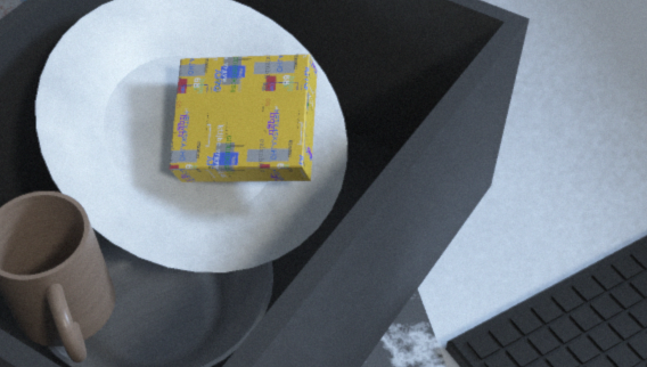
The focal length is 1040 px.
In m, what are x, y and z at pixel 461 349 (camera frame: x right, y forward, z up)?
(0.095, 0.719, -0.114)

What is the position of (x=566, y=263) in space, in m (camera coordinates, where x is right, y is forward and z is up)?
(0.183, 0.791, -0.061)

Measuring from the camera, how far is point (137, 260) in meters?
0.761

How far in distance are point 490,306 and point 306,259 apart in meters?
0.139

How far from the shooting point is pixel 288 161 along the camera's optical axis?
2.158ft

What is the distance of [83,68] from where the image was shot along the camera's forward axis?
0.699 metres

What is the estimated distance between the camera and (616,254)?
0.781 m

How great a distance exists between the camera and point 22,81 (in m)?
0.728

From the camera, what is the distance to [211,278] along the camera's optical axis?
29.68 inches

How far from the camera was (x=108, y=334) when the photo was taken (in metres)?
0.724

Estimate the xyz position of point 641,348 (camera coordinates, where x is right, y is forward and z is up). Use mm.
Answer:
(218, 722, -113)

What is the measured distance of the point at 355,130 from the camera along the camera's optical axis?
2.856ft

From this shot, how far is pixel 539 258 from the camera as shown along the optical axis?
2.606 feet
